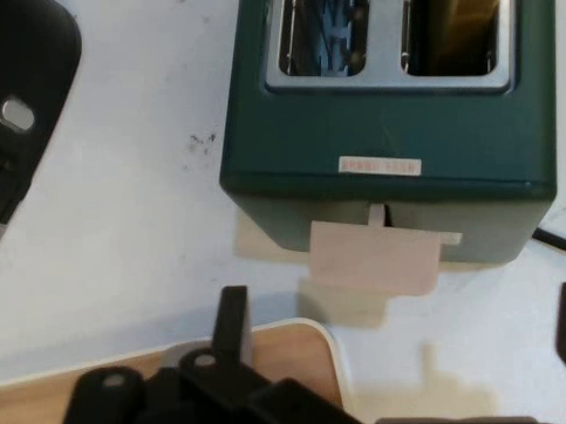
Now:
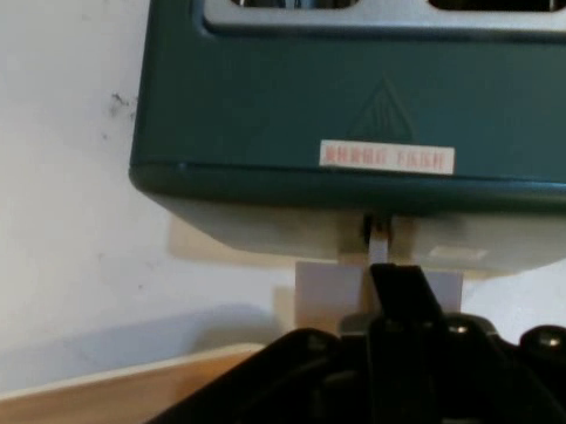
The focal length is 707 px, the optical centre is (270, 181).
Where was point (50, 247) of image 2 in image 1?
[145, 251]
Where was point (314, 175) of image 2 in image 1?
[335, 178]
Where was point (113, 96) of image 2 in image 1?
[191, 137]
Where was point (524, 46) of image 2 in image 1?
[465, 96]
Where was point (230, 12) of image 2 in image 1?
[281, 79]
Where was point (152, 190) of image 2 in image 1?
[234, 191]
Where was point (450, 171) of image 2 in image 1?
[418, 173]
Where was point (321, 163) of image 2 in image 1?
[339, 170]
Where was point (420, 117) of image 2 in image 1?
[401, 141]
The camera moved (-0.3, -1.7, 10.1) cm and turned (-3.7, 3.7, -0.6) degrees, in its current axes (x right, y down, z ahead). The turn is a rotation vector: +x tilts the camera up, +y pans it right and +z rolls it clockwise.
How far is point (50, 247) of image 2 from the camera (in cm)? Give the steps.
In image 1: (145, 251)
Lens distortion: small
With the camera's turn undone = (145, 251) rotated by (3.7, -3.7, 0.6) degrees = (97, 204)
Disparity in x = 97 - 50 = 47 px
Pixels from centre = 97 - 270 = -173 px
Depth = (focal length · move right - pixels from centre · move ahead) / disparity = (707 · (-0.3) - (-173) · 10.1) / 47 = (-212.1 - (-1747.3)) / 47 = 1535.2 / 47 = 32.7 cm
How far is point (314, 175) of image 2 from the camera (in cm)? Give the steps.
In image 1: (335, 178)
Lens distortion: small
With the camera's turn undone = (335, 178) rotated by (3.7, -3.7, 0.6) degrees = (290, 133)
Disparity in y = 133 - 175 = -42 px
Pixels from centre = 133 - 181 = -48 px
Depth = (focal length · move down - pixels from centre · move ahead) / disparity = (707 · (-1.7) - (-48) · 10.1) / (-42) = (-1201.9 - (-484.8)) / (-42) = -717.1 / (-42) = 17.1 cm
